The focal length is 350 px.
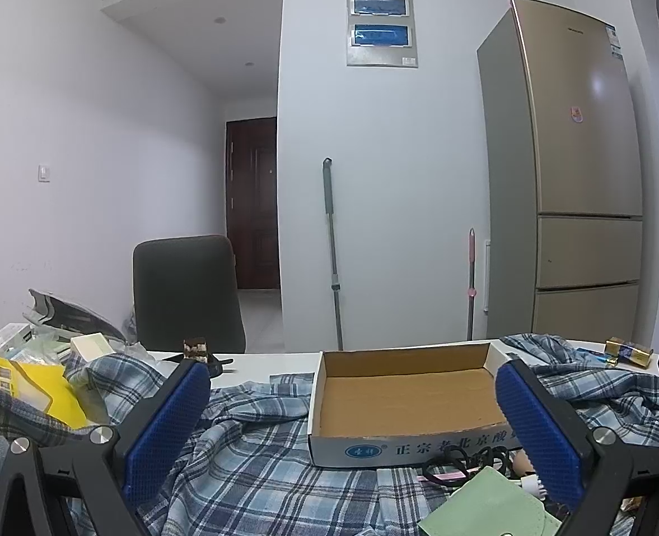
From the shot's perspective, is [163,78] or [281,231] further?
[163,78]

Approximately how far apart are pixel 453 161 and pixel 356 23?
0.829 meters

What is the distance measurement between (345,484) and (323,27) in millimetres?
1745

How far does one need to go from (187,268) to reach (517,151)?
4.026 ft

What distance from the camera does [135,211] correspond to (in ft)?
7.518

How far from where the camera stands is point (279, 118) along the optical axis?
1.456m

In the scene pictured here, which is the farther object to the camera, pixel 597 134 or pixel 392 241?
pixel 392 241

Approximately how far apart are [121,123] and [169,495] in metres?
2.536

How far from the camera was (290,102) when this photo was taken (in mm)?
1442

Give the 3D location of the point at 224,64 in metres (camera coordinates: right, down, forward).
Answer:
(-1.073, -1.996, 2.878)

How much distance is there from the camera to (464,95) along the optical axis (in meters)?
1.372

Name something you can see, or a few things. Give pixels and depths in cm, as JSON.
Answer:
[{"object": "empty open cardboard box", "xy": [405, 402], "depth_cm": 38.5}, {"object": "green snap pouch", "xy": [494, 528], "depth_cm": 16.8}, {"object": "chair", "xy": [186, 293], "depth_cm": 107.1}, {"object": "blue plaid cloth", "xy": [265, 489], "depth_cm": 25.1}]

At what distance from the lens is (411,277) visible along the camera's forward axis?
4.974ft

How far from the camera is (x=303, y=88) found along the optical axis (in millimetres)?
1429

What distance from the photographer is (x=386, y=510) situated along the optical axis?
219mm

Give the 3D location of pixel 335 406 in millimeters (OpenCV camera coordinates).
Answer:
(5, 164, 388)

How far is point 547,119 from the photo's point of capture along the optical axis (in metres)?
0.894

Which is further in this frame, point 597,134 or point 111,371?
point 597,134
